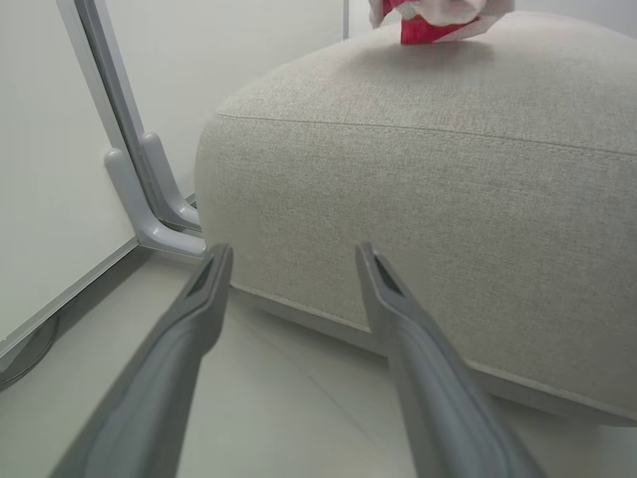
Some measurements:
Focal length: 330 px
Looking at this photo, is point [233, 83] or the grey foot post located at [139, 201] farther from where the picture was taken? Point [233, 83]
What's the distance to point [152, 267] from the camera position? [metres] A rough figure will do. About 0.63 metres
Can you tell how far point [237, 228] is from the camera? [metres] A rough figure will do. About 0.36 metres
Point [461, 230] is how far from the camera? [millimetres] About 254 millimetres
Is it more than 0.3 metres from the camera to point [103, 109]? Yep
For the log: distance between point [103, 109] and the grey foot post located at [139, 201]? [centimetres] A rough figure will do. About 16 centimetres
